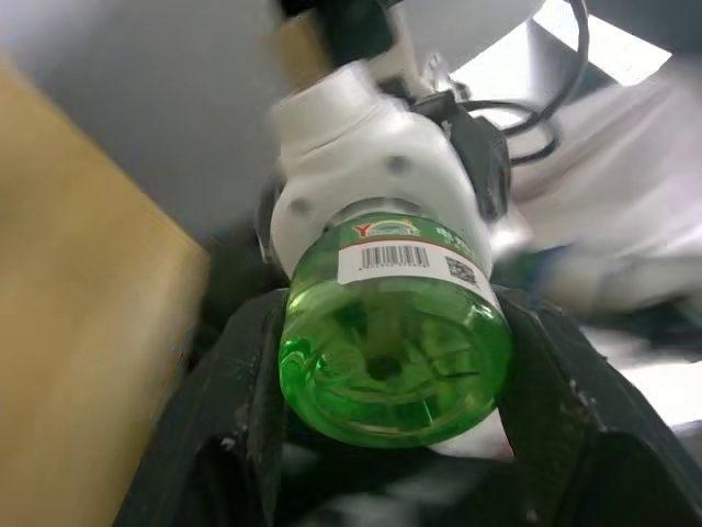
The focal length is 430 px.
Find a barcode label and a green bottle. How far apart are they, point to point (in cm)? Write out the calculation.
Barcode label: pixel (391, 255), depth ≈ 7.4 cm
Green bottle: pixel (396, 346), depth ≈ 7.2 cm
Gap in the image plane ≈ 1.5 cm
Depth gap = 7.4 - 7.2 = 0.2 cm
Distance = √(gap in the image plane² + depth gap²) = √(1.5² + 0.2²) = 1.5 cm
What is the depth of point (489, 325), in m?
0.071
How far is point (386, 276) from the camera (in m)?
0.069
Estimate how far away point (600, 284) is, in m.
0.292
